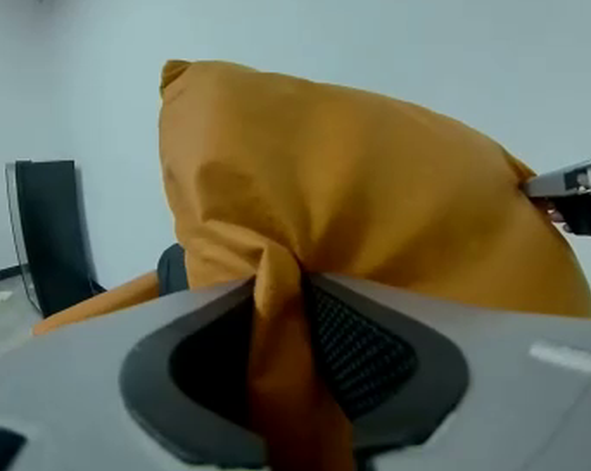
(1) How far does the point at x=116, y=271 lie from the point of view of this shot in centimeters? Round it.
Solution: About 152 centimeters from the camera.
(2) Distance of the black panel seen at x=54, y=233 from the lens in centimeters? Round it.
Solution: The black panel seen at x=54, y=233 sits about 130 centimeters away.
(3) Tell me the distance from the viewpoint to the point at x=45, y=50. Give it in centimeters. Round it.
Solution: The depth is 112 centimeters.
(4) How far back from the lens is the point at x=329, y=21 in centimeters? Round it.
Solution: Maybe 60 centimeters.
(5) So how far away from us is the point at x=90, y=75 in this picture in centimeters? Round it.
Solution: Approximately 107 centimeters.
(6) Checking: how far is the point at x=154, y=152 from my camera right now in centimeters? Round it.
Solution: 106 centimeters, roughly.
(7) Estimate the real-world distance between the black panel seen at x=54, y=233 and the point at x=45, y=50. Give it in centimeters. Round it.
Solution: Straight line: 141 centimeters.
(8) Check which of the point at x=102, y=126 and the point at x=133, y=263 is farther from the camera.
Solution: The point at x=133, y=263.
